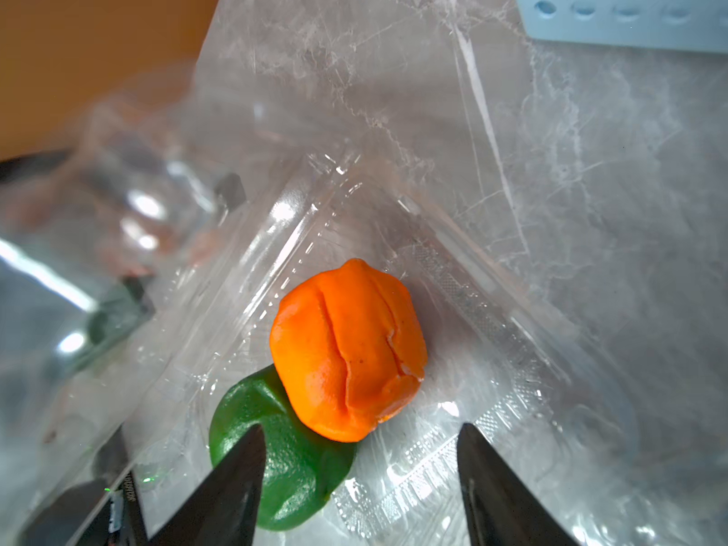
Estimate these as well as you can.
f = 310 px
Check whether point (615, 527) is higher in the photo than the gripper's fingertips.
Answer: no
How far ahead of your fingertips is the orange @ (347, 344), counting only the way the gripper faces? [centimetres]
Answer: 3.5 centimetres
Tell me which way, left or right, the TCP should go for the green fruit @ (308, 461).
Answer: left
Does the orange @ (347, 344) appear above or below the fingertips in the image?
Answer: above
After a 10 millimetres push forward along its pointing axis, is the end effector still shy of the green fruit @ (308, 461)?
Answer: yes
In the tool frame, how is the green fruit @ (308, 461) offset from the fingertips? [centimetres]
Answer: left: 2.4 centimetres, then down: 4.2 centimetres, then forward: 2.2 centimetres
